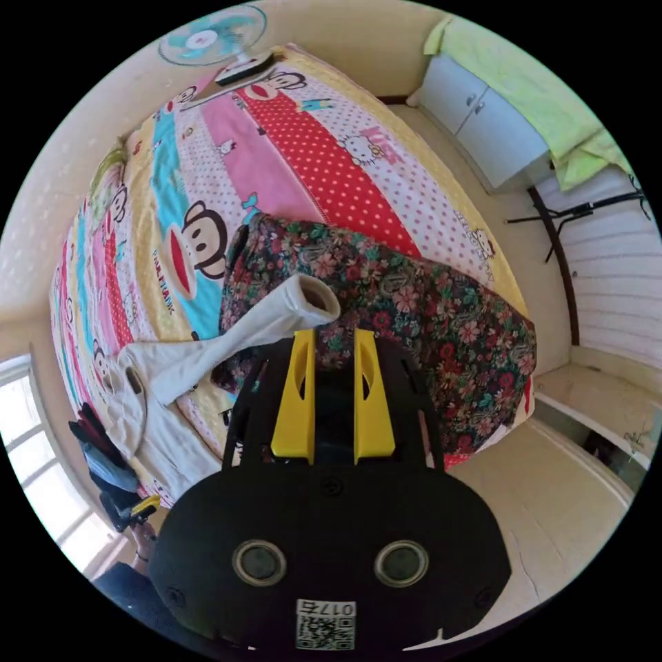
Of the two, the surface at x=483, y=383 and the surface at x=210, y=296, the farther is the surface at x=210, y=296.
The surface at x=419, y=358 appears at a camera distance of 21.2 centimeters.
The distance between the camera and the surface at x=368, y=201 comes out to 22.6 centimeters.
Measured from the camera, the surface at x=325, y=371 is 23.3 centimeters away.
